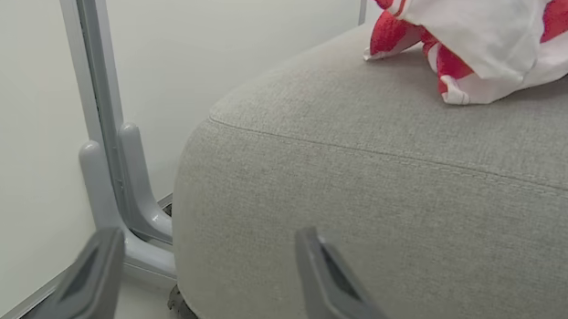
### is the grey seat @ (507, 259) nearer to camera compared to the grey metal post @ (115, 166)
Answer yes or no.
yes

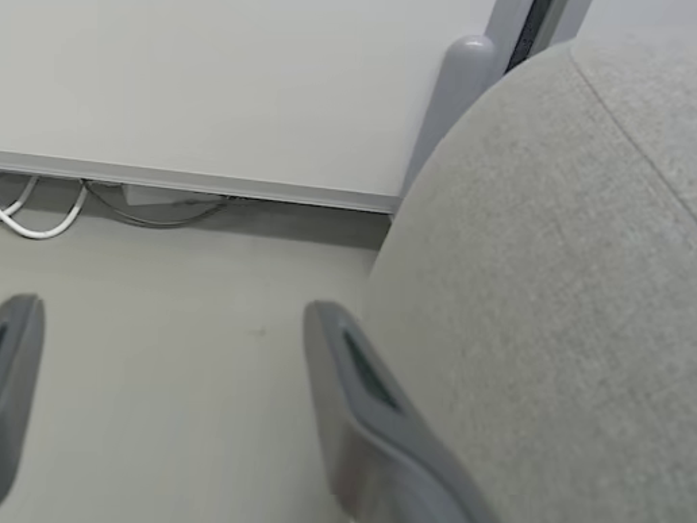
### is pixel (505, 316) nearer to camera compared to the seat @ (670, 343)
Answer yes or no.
no

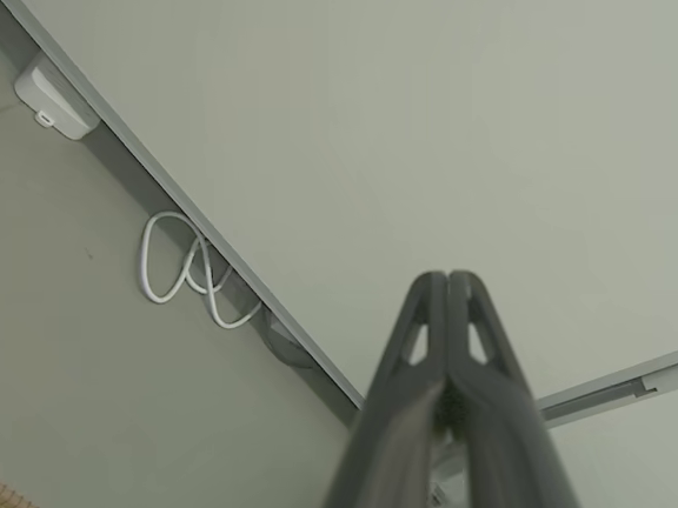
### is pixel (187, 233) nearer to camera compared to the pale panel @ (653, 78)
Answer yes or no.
no

